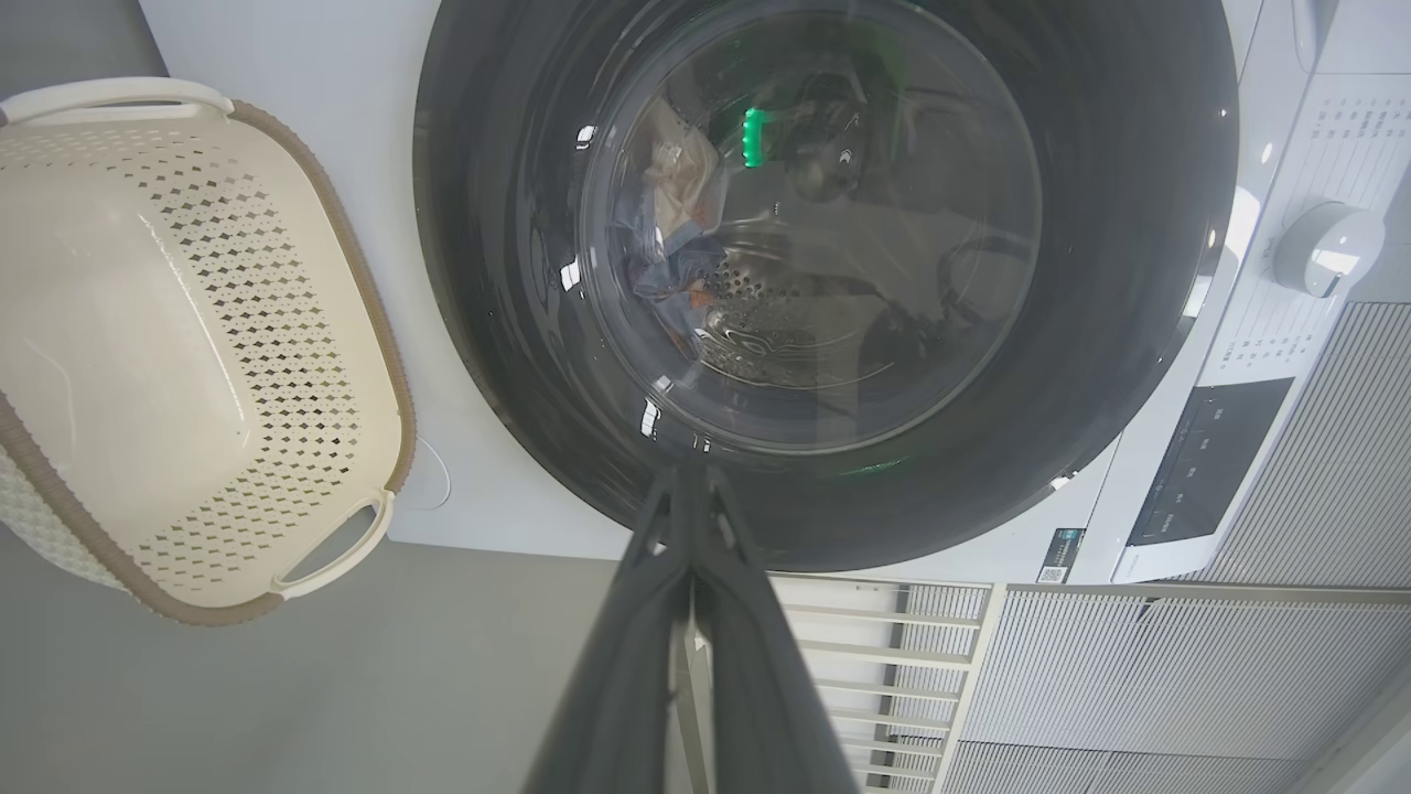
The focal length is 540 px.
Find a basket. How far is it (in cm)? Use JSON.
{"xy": [207, 433], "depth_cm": 40.4}
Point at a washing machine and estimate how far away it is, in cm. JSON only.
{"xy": [840, 246], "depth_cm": 36.9}
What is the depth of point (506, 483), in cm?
48.3
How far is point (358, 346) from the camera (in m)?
0.415
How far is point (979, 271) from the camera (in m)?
0.331
